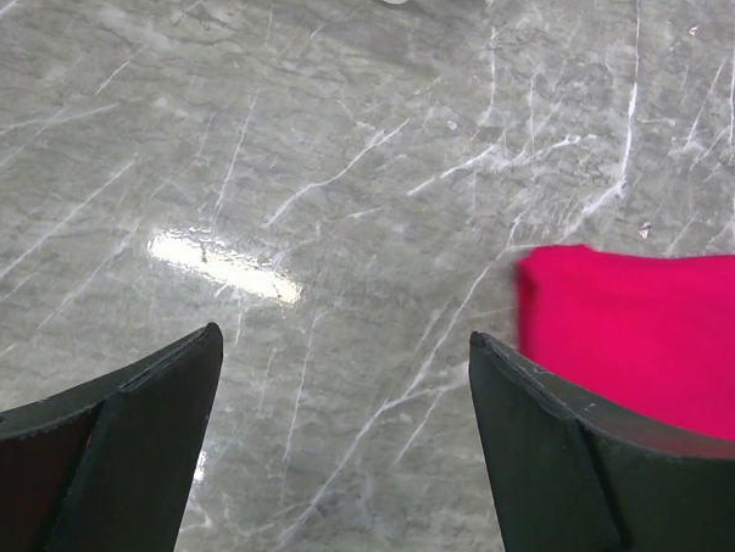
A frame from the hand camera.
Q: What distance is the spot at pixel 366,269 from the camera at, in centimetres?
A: Around 32.9 cm.
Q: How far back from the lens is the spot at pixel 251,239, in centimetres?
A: Around 31.6 cm.
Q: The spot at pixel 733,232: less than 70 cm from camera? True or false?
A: True.
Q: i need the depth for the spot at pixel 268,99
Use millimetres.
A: Around 333 mm.
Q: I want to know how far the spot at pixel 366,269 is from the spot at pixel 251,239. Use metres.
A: Around 0.080 m.
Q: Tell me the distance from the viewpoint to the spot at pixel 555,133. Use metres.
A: Around 0.377 m.
